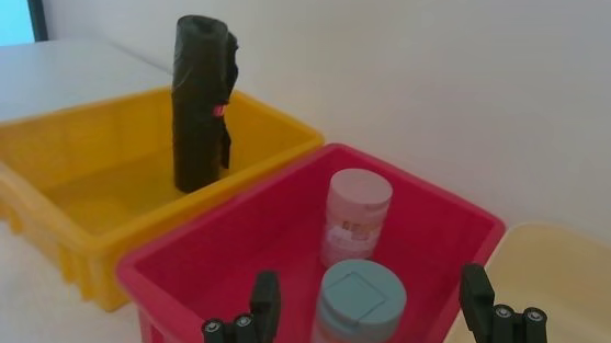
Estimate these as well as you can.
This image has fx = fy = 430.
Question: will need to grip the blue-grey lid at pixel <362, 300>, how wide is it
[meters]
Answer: 0.047

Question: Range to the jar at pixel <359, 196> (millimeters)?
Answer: 329

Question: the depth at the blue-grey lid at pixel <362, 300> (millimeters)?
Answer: 240

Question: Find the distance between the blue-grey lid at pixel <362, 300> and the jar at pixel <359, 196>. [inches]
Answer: 4.1

